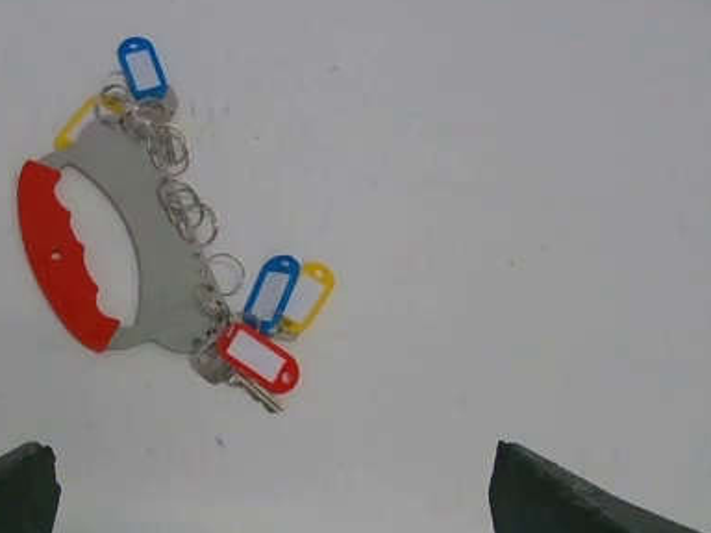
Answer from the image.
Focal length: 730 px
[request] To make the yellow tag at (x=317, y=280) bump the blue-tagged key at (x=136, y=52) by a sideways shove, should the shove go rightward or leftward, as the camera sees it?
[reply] leftward
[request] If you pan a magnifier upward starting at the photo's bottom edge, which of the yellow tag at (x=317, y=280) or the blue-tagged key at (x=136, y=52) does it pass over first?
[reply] the yellow tag
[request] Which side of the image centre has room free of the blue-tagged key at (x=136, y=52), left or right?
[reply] right
